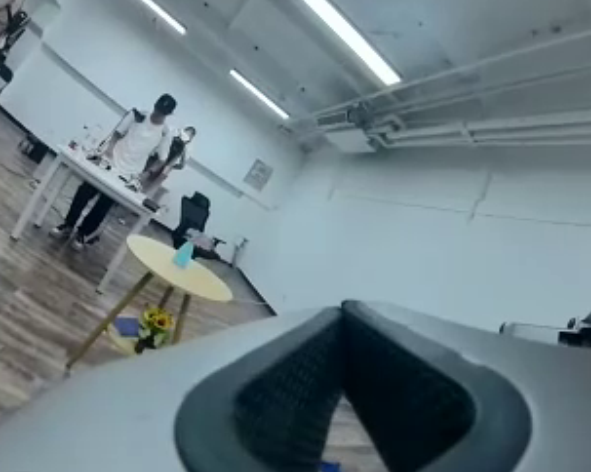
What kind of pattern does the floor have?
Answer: It has a wood-plank pattern.
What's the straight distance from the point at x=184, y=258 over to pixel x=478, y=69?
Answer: Just about 3.72 m.
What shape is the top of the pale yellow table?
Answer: It is round.
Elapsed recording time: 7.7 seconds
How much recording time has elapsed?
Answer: 7.7 seconds
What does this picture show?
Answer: A tilted view past dark gripper fingers shows a white-walled room where a person in a white top and dark cap stands at a white table, with a pale yellow table and sunflowers nearby.
